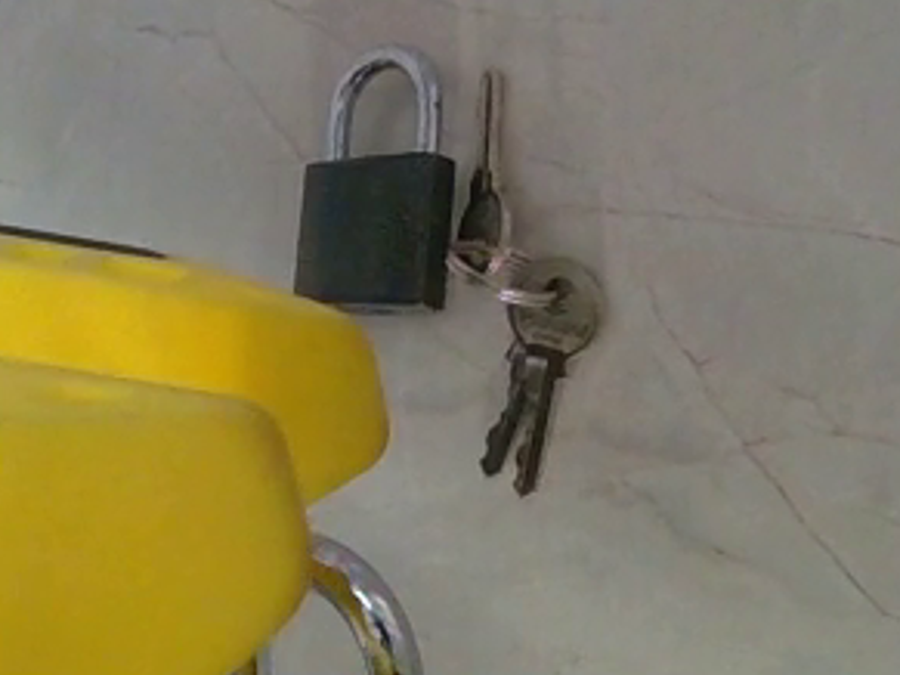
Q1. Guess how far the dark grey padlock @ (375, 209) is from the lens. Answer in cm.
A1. Around 22.2 centimetres

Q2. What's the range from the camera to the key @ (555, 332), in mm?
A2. Around 205 millimetres

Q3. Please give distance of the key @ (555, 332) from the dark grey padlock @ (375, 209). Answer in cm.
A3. Around 4.1 centimetres

